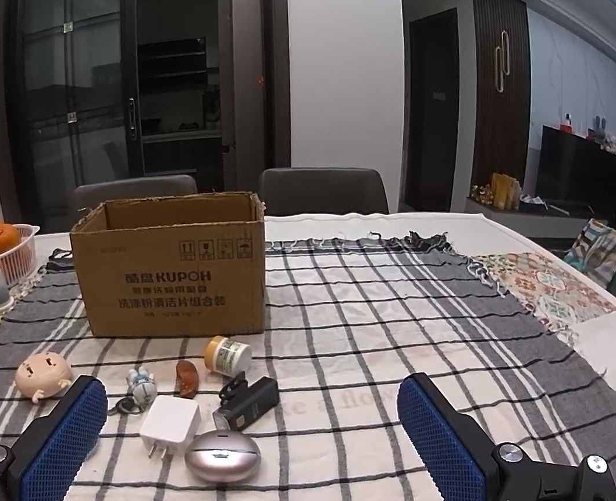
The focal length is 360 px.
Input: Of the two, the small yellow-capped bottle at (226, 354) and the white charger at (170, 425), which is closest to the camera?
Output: white charger
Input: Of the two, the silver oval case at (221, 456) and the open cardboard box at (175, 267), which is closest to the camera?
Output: silver oval case
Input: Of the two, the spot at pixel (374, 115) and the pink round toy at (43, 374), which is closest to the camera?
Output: pink round toy at (43, 374)
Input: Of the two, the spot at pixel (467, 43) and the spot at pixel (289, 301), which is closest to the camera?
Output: spot at pixel (289, 301)
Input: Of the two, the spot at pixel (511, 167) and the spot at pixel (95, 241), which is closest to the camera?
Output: spot at pixel (95, 241)
